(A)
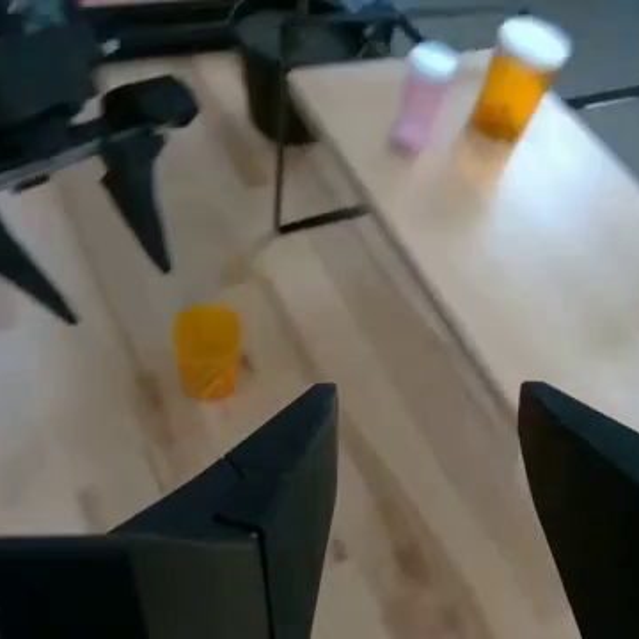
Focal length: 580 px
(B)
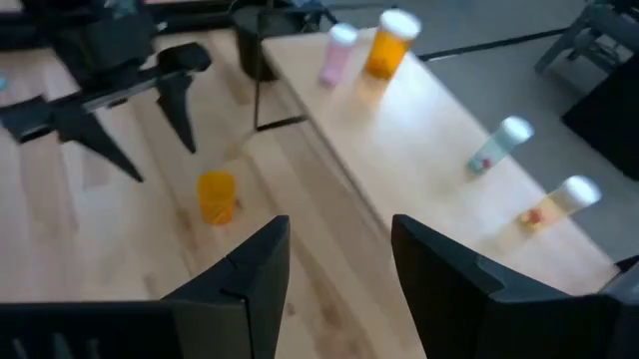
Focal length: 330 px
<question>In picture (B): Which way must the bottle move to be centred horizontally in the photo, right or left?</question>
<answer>right</answer>
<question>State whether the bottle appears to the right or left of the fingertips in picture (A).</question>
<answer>left</answer>
